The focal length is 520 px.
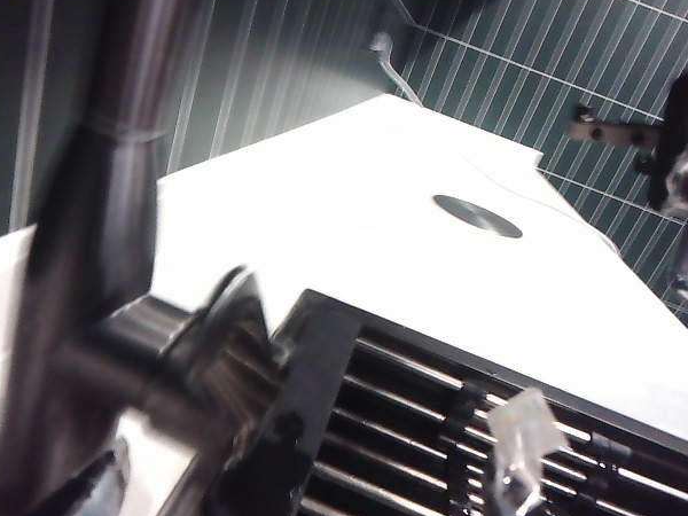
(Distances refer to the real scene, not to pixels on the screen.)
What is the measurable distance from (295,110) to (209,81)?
0.290 metres

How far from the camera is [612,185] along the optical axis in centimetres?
186.2

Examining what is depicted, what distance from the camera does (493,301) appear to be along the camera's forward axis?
0.554 metres

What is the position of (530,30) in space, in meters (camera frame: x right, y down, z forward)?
(0.619, -0.756, 1.740)

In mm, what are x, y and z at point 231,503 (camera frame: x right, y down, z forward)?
(-47, 102, 215)

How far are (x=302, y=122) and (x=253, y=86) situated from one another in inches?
9.64

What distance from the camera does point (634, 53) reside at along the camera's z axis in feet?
5.602

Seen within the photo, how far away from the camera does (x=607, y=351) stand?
533 mm

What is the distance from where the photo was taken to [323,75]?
762 millimetres

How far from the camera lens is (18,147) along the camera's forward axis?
23.1 centimetres

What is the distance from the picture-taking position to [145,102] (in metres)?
0.150

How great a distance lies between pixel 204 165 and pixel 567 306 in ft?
1.444

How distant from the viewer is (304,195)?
0.667m

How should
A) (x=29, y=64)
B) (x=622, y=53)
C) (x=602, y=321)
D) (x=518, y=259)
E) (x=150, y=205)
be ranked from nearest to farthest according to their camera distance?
(x=150, y=205)
(x=29, y=64)
(x=602, y=321)
(x=518, y=259)
(x=622, y=53)

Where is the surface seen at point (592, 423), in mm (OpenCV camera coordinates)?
(187, 125, 391)

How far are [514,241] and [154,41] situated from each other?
2.435 feet

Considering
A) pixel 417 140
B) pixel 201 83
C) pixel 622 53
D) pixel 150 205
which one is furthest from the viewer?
pixel 622 53

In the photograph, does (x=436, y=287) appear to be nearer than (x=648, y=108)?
Yes

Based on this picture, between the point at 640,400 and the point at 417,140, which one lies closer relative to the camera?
the point at 640,400

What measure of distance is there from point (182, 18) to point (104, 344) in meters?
0.098

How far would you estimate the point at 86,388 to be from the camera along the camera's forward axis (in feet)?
0.542

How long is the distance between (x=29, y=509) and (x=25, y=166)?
0.146 metres
